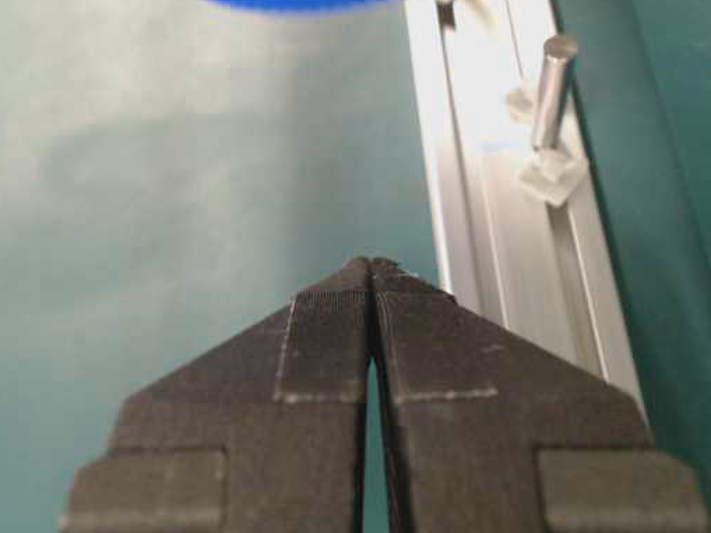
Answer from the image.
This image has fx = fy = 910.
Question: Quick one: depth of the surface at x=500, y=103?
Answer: 39 cm

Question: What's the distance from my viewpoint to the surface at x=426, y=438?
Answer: 10 cm

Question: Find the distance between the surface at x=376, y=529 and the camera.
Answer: 33 cm

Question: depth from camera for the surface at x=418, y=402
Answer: 10 cm

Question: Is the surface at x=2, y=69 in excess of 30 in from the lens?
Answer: no

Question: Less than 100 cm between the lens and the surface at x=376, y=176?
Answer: yes

